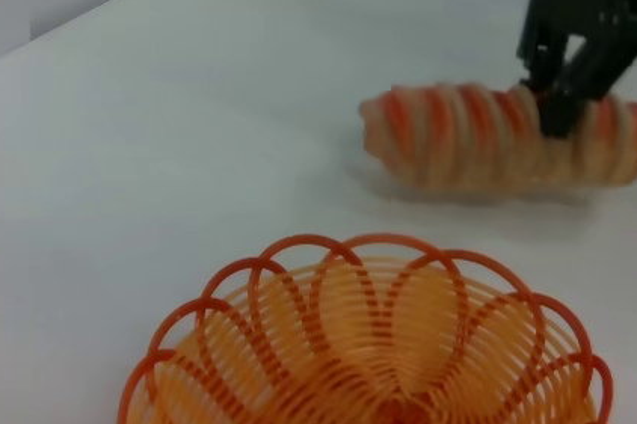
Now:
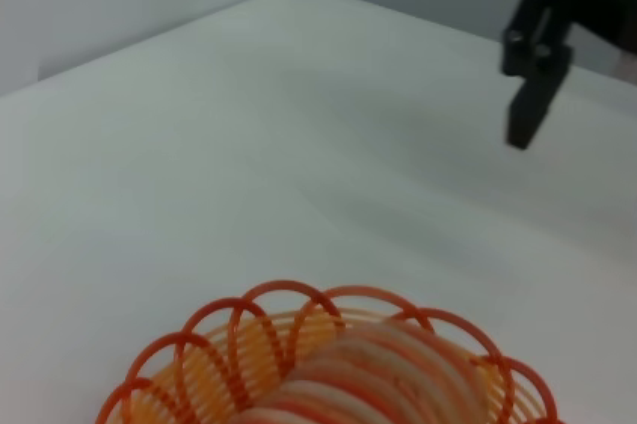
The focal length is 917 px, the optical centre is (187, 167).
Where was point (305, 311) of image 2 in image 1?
[326, 264]
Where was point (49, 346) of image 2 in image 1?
[68, 317]
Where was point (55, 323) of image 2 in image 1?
[72, 293]
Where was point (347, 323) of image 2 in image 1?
[370, 271]
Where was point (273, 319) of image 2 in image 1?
[294, 274]
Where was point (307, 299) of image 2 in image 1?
[326, 251]
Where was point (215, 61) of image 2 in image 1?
[210, 2]
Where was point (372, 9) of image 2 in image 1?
out of view
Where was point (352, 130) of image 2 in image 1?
[357, 62]
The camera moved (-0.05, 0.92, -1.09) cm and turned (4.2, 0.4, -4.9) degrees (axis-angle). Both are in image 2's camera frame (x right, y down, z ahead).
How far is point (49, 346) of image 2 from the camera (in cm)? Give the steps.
Match in image 1: (68, 317)
Lens distortion: small
Corrected for the turn = (68, 317) rotated by (-4.2, -0.4, 4.9) degrees = (44, 376)
Disparity in y = 376 - 346 = 30 px
Pixels from centre = 376 - 167 = 209 px
Depth = (focal length * move down - pixels from centre * move ahead) / disparity = (917 * 0.92 - 209 * (-1.09)) / 30 = (843.64 - (-227.81)) / 30 = 1071.45 / 30 = 35.7 cm
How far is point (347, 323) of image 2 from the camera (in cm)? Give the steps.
Match in image 1: (370, 271)
Lens distortion: small
Corrected for the turn = (370, 271) rotated by (-4.2, -0.4, 4.9) degrees = (353, 355)
Disparity in y = 355 - 323 = 32 px
Pixels from centre = 355 - 167 = 188 px
Depth = (focal length * move down - pixels from centre * move ahead) / disparity = (917 * 0.92 - 188 * (-1.09)) / 32 = (843.64 - (-204.92)) / 32 = 1048.56 / 32 = 32.8 cm
